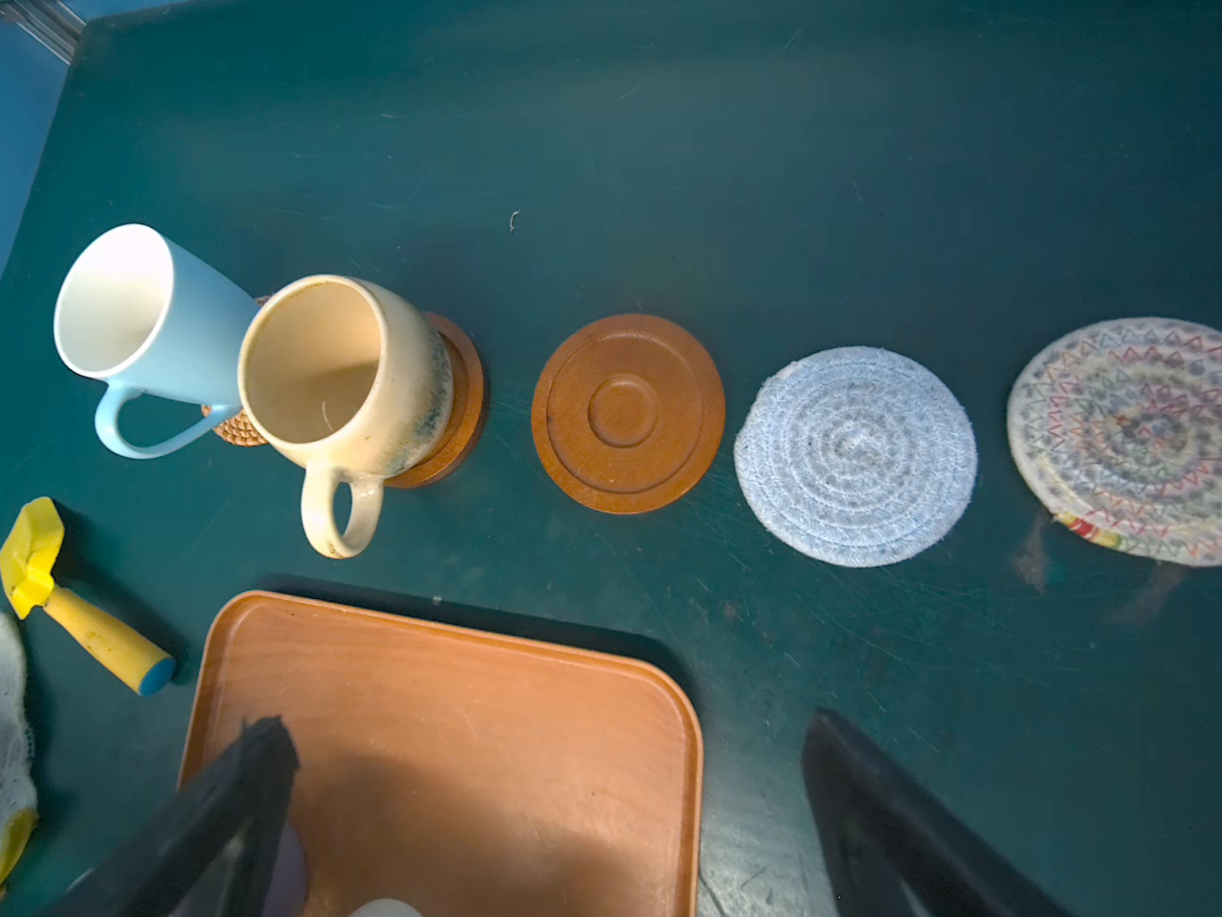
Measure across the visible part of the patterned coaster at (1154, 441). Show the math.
True size ~ 10.5 cm
Opposite edges: (1149, 317), (1149, 557)
Size in pixels = 557 - 317 = 240 px
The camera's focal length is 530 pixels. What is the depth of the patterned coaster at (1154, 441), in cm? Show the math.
Distance = focal length * true size / size in pixels = 530 * 10.5 / 240 = 23.2 cm
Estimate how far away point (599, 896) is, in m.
0.267
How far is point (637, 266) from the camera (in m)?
0.331
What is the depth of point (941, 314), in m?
0.280
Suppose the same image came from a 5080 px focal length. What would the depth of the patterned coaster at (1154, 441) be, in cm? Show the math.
Distance = focal length * true size / size in pixels = 5080 * 10.5 / 240 = 222.2 cm
